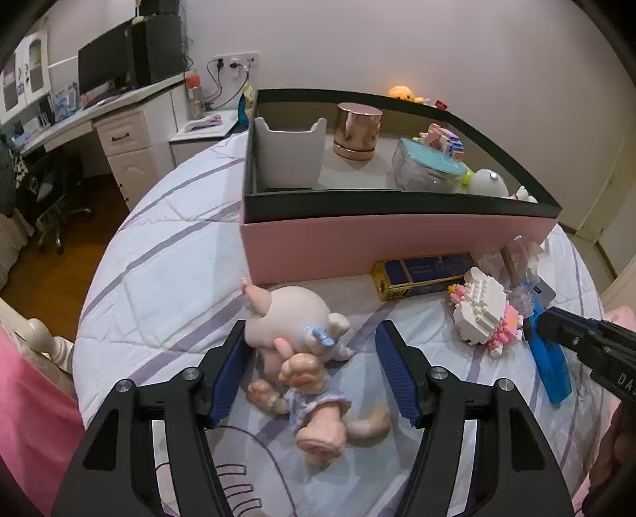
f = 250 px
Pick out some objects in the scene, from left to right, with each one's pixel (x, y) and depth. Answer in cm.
- white plastic holder: [285, 159]; 16.2 cm
- pink box: [295, 250]; 12.0 cm
- rose gold cup: [356, 135]; 21.3 cm
- small yellow blue box: [395, 278]; 13.1 cm
- orange toy: [402, 92]; 93.0 cm
- clear container teal lid: [428, 156]; 18.2 cm
- white block toy: [483, 314]; 10.9 cm

